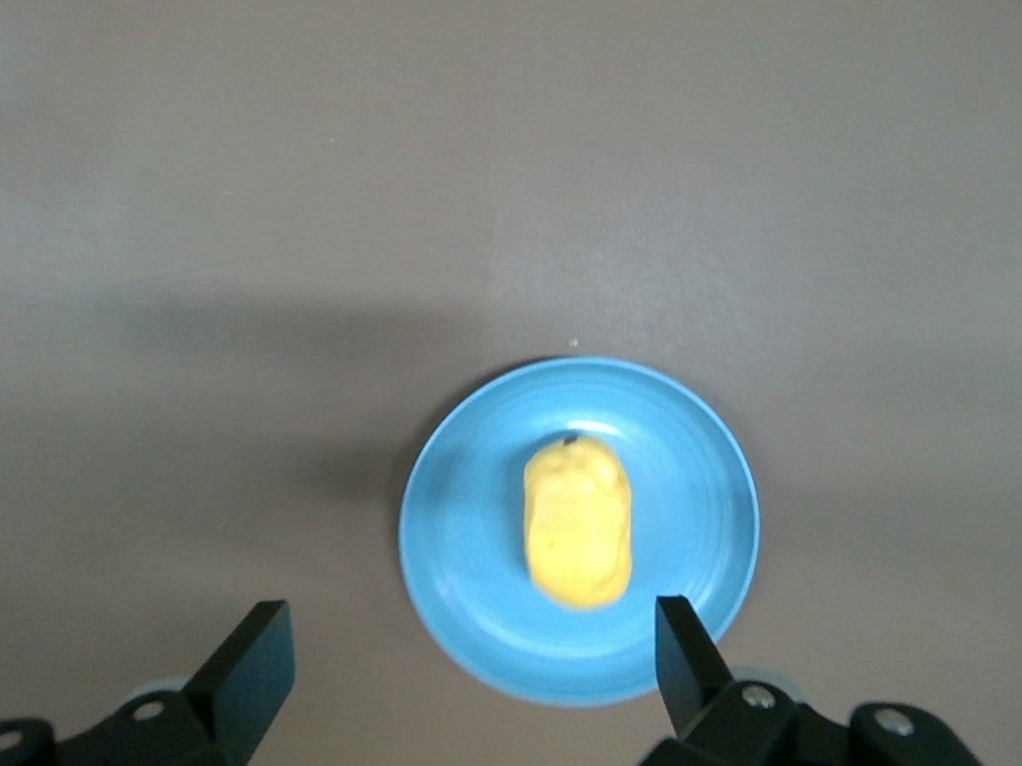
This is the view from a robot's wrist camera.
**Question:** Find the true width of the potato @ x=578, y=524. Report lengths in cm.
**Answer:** 5.4 cm

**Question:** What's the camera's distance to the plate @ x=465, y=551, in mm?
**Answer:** 345 mm

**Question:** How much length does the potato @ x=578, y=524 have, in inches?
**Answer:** 3.4 in

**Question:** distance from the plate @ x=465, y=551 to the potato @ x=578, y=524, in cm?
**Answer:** 7.6 cm

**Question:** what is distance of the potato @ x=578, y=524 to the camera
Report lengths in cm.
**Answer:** 30.4 cm

